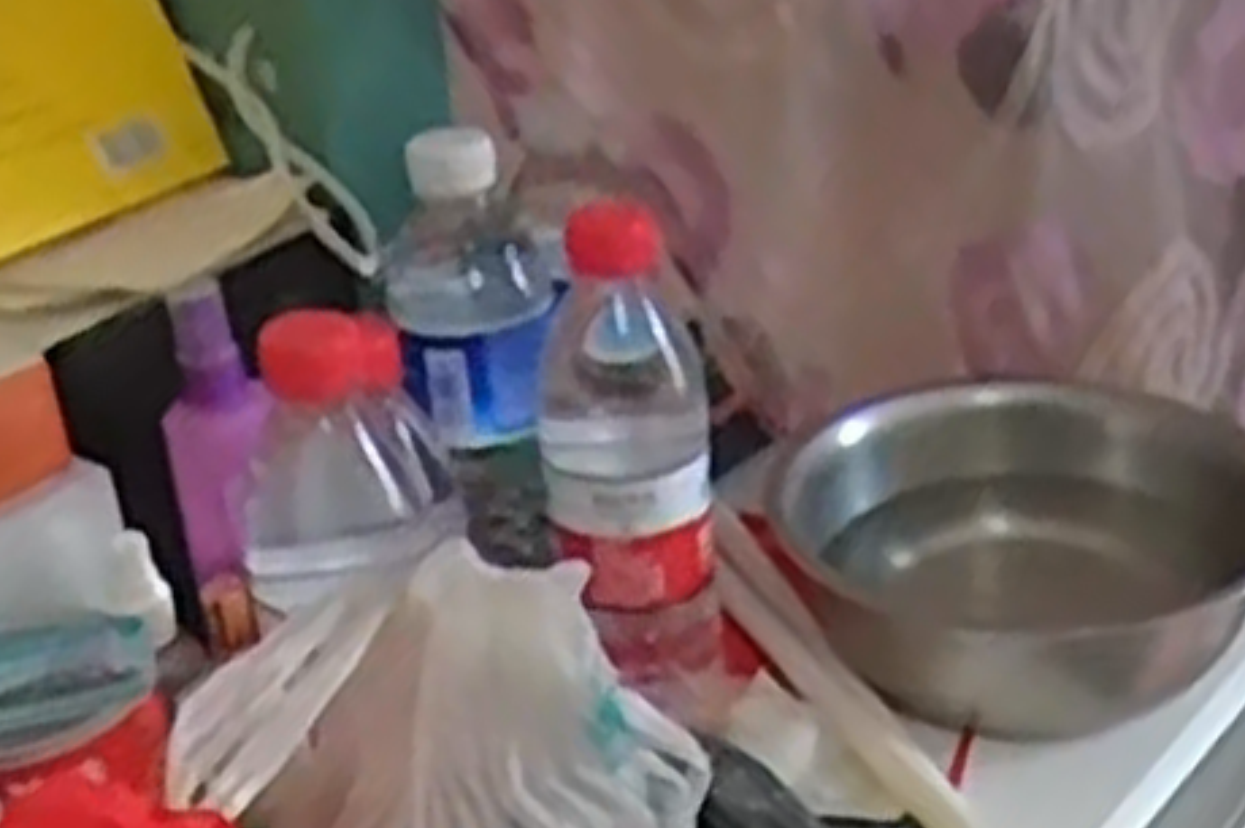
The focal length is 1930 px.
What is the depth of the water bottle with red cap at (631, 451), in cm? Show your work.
Edges: (627, 199), (653, 699)
Actual size ~ 18.6 cm
Size in pixels = sqrt((653 - 627)**2 + (699 - 199)**2) = 501 px
Depth = focal length * actual size / size in pixels = 1930 * 18.6 / 501 = 71.7 cm
